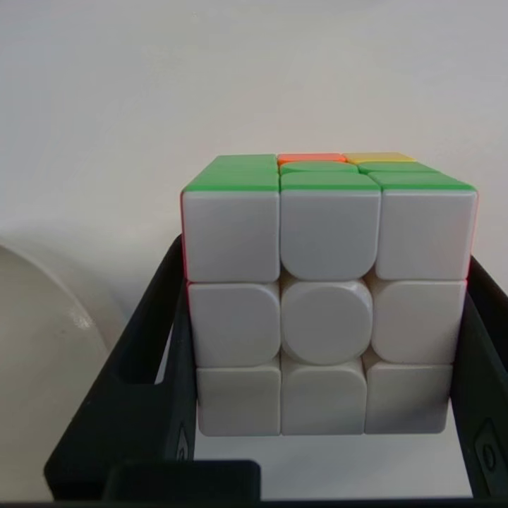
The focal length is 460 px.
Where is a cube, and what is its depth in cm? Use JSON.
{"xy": [328, 200], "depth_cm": 9.1}
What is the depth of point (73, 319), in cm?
17.7
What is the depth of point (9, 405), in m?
0.17
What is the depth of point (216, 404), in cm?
10.8
